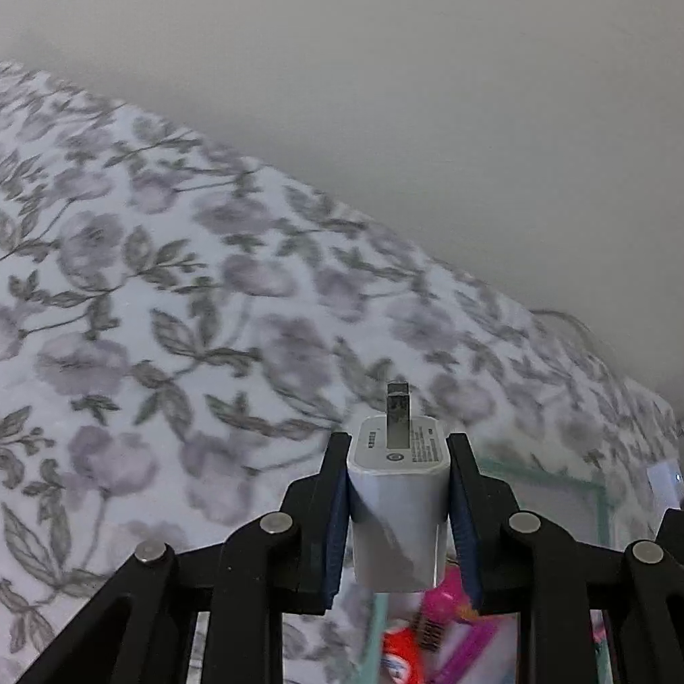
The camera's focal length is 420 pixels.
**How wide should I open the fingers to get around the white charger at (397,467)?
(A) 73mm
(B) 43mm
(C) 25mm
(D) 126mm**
(C) 25mm

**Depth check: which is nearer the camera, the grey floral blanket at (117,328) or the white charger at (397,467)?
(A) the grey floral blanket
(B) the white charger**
(B) the white charger

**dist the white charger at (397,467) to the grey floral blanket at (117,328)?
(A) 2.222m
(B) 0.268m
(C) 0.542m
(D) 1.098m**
(B) 0.268m

